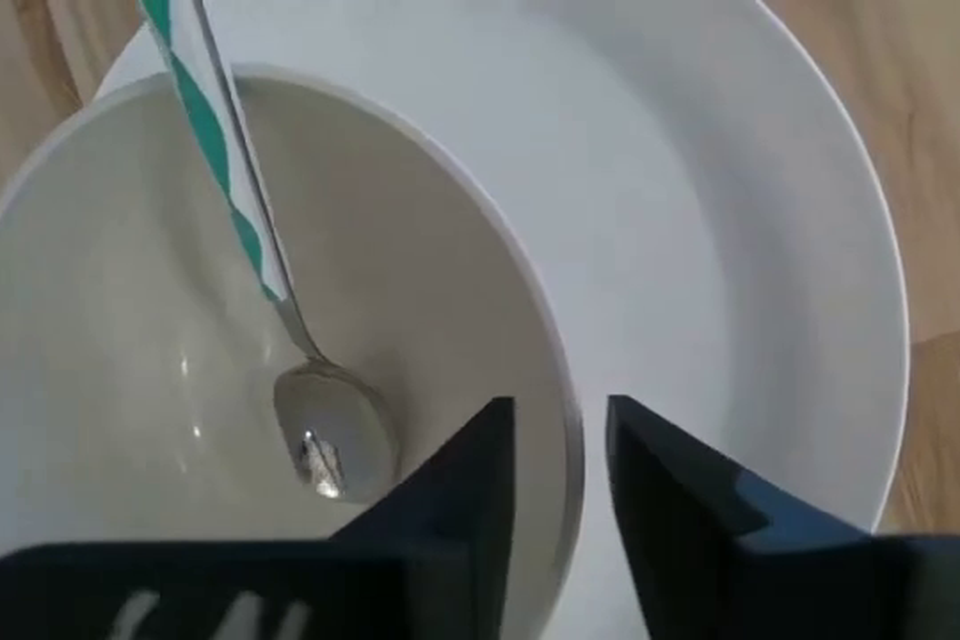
### If this photo were printed as a transparency, would the smaller white bowl at pixel (93, 320) appear on the left or right when viewed face-up?
left

### To drag the metal spoon at pixel (328, 427) toward the middle of the image, which side of it do you hold, right or left?
right

### If you cut the photo in half but wanted to keep the part of the smaller white bowl at pixel (93, 320), which half would you keep, left or right?
left

